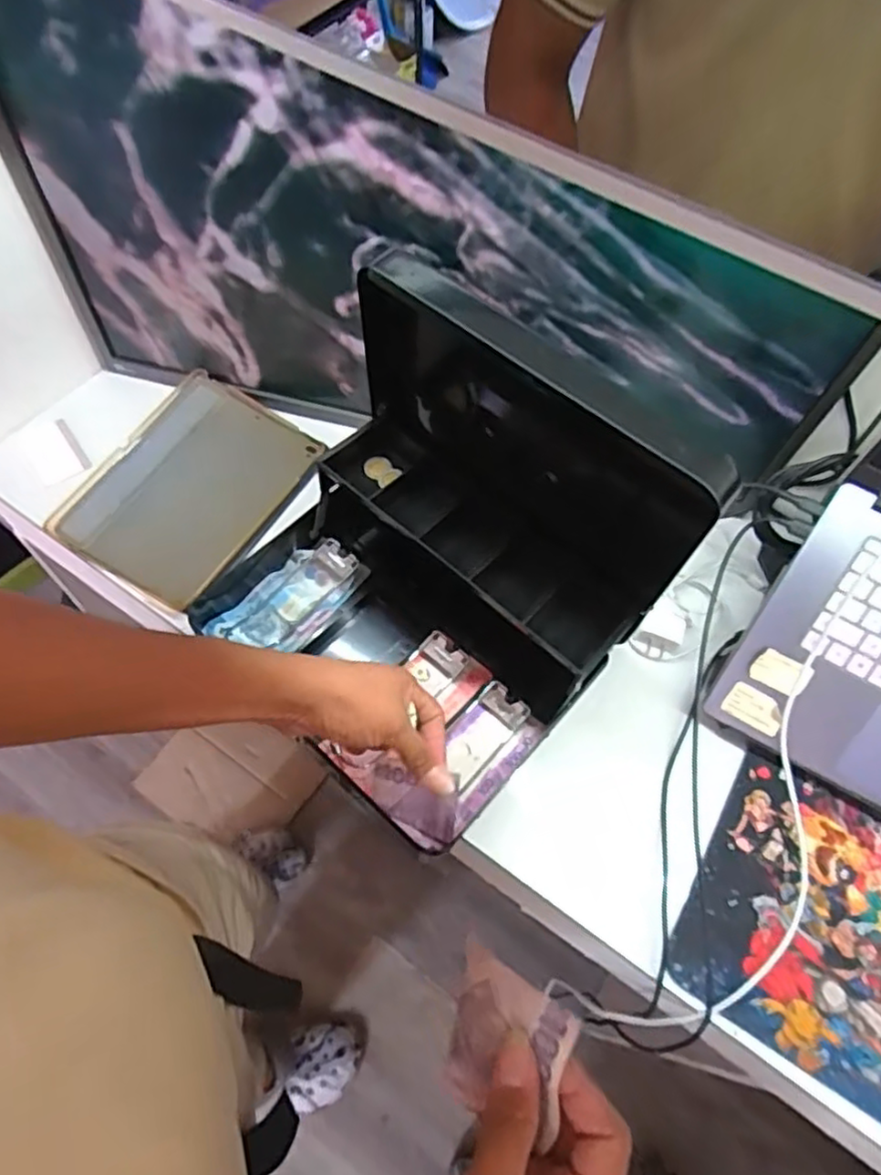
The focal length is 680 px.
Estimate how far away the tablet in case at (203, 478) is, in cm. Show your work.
Edges: (267, 408), (112, 575)
True span ≈ 23.8 cm
Apparent span = √((267 − 112)² + (575 − 408)²) = 228 px
Distance = focal length × true span / apparent span = 680 × 23.8 / 228 = 71.0 cm
